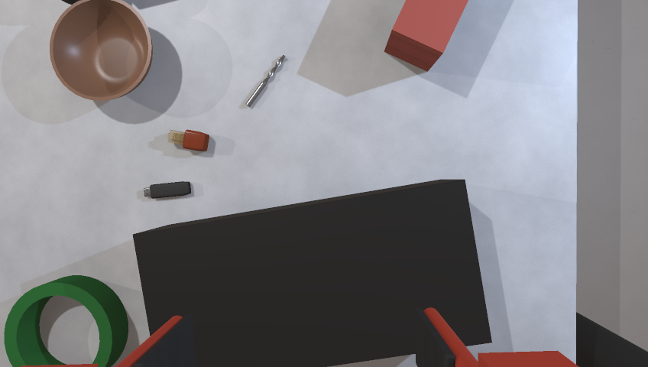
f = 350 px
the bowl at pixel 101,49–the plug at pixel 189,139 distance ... 0.122m
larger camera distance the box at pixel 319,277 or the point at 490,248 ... the point at 490,248
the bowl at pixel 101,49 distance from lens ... 0.324m
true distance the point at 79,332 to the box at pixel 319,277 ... 0.250m
